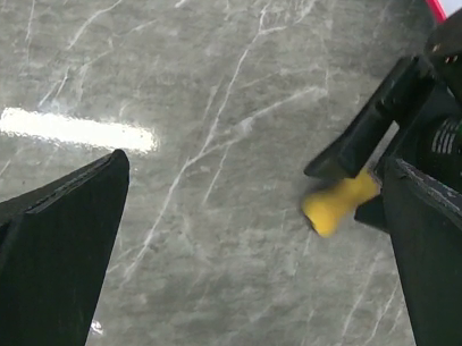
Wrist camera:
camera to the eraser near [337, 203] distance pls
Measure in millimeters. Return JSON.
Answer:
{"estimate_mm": 405}
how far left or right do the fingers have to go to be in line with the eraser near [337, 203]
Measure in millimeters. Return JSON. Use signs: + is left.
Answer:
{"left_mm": -64}
